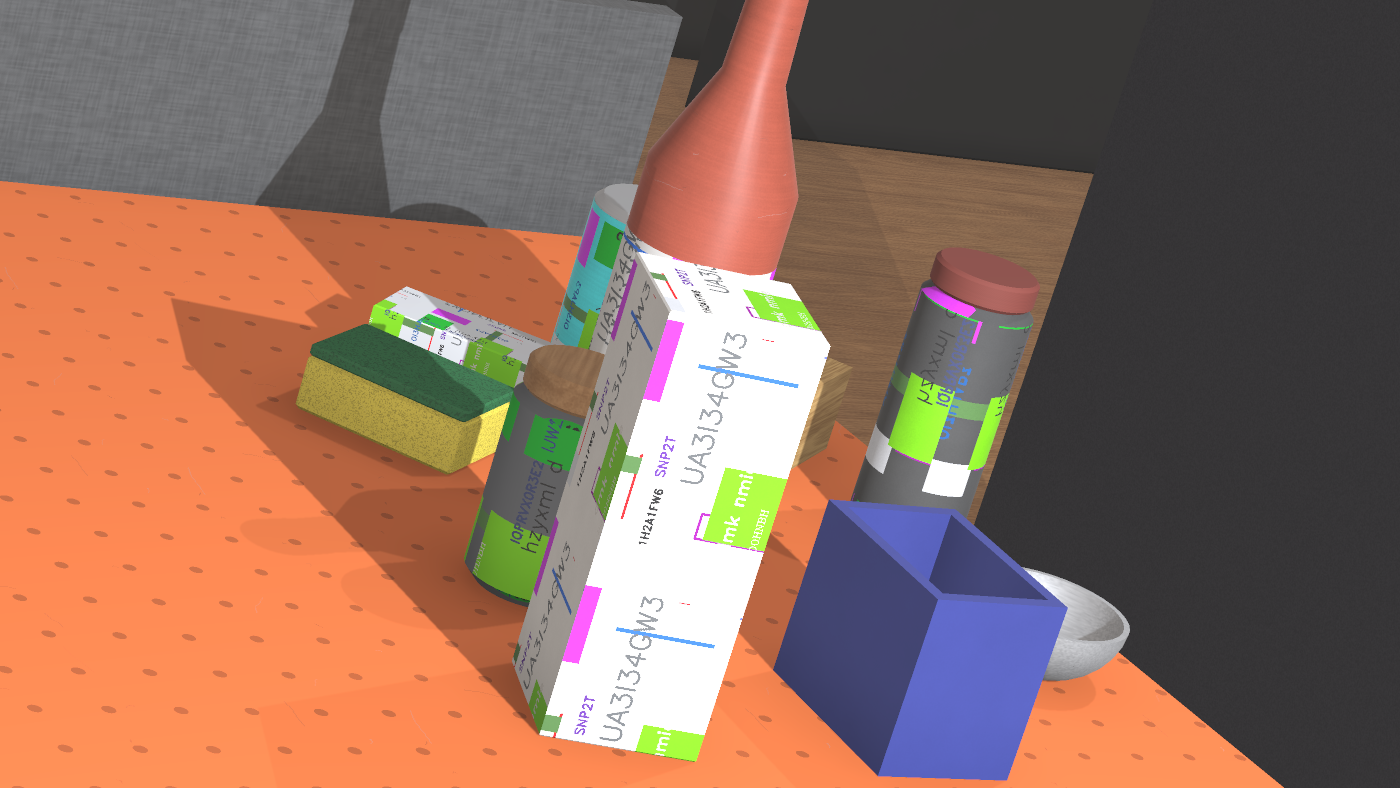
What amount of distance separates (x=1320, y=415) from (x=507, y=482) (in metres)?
0.752

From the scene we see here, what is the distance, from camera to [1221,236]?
2.504 meters

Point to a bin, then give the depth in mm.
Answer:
[918, 642], 1765 mm

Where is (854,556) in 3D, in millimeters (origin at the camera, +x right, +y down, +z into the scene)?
(70, 74, 1813)

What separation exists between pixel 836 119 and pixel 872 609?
340.3cm

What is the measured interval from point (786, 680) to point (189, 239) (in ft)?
1.688

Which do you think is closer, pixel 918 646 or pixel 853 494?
pixel 918 646

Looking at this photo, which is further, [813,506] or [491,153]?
[491,153]

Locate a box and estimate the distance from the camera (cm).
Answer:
(668,507), 168.9 cm

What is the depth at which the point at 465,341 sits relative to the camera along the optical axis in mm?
2056

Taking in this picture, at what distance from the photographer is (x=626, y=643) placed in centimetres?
171.0

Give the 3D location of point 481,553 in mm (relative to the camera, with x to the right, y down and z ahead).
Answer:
(-101, 74, 1845)

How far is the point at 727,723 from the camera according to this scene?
179.0cm

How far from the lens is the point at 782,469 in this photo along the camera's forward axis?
169.3 centimetres

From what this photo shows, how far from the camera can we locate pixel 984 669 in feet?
5.860

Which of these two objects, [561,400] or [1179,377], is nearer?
[561,400]

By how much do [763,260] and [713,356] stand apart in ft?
0.828

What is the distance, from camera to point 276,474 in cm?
190.9

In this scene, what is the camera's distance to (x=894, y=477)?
6.724 feet
